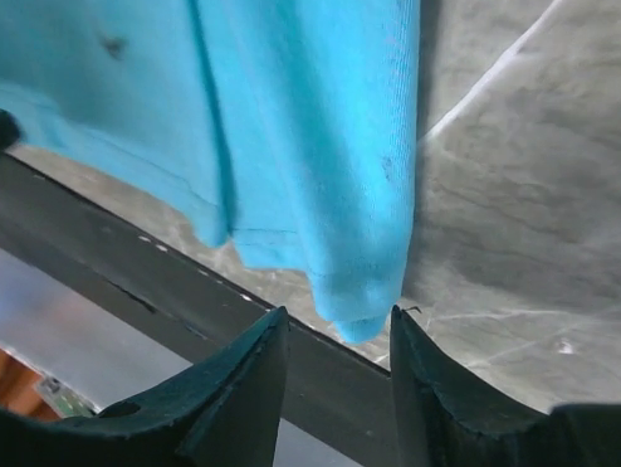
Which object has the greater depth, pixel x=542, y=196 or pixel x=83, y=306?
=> Pixel x=83, y=306.
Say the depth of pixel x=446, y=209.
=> 142 mm.
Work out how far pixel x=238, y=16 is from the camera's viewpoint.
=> 125 mm.
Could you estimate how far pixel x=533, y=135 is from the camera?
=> 114 mm.
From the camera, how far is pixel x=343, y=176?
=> 146 mm.
